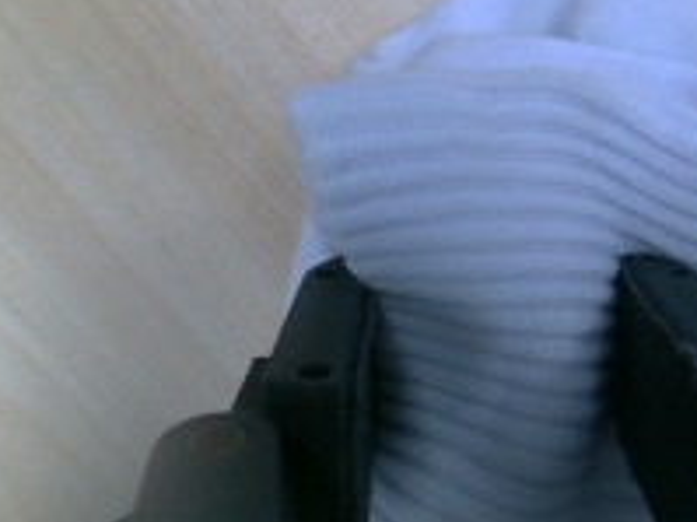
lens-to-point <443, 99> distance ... 86 millimeters.
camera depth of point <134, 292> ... 130 millimeters.
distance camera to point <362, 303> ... 88 millimeters.
